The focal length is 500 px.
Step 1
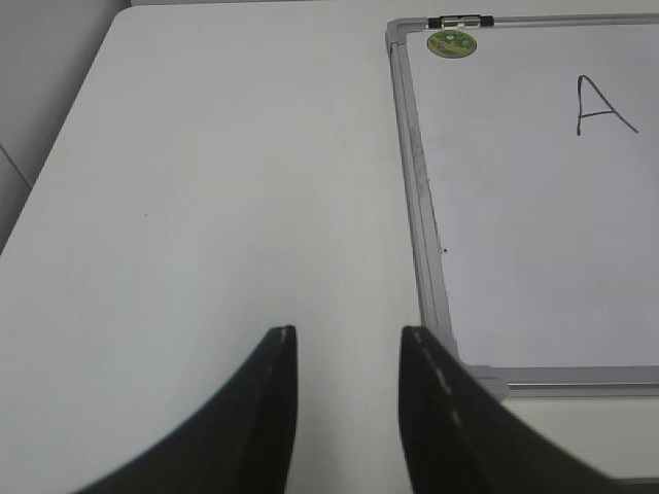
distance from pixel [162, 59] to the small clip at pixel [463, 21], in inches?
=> About 15 inches.
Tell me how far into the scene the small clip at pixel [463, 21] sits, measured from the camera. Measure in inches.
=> About 25 inches.
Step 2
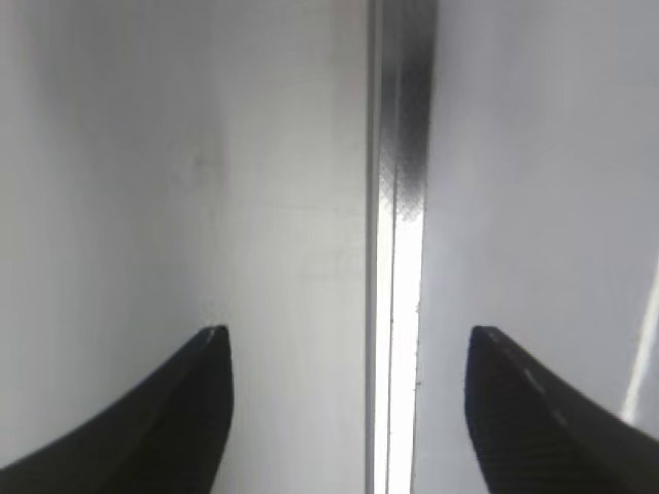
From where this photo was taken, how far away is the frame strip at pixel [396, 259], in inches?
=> About 7 inches.
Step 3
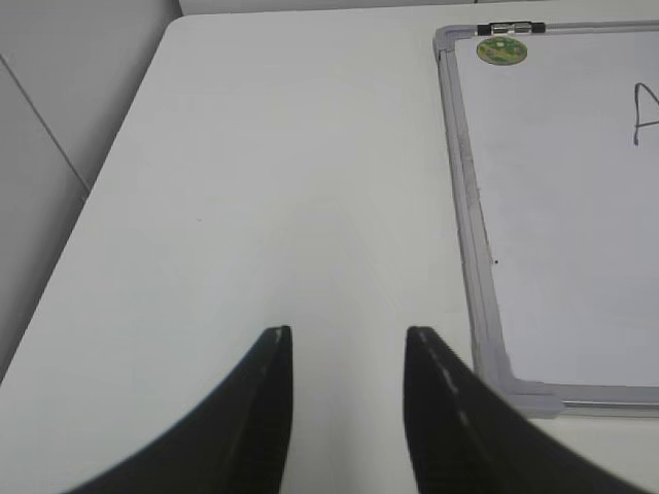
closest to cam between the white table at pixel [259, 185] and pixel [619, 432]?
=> Pixel [619, 432].
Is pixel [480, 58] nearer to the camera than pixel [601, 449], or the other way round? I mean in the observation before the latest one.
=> Pixel [601, 449].
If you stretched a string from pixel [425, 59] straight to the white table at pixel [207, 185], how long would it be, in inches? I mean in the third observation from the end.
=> About 12 inches.
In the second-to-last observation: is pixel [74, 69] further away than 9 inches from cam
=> No.
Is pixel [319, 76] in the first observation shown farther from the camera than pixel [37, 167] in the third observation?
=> Yes.
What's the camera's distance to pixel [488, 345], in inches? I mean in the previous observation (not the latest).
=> About 4 inches.
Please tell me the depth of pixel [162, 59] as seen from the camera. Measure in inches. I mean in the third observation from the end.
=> About 24 inches.
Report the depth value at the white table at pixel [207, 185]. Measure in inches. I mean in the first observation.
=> About 19 inches.
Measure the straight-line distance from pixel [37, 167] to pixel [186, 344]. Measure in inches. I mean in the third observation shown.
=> About 9 inches.
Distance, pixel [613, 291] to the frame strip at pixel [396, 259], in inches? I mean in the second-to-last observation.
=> About 3 inches.
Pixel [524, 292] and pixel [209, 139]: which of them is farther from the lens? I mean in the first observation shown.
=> Pixel [209, 139].
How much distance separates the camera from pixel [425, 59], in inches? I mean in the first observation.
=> About 23 inches.
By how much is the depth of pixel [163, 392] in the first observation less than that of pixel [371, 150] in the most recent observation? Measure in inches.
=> 6 inches.
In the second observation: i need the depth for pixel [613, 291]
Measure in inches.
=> About 8 inches.
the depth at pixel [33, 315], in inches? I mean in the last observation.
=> About 17 inches.
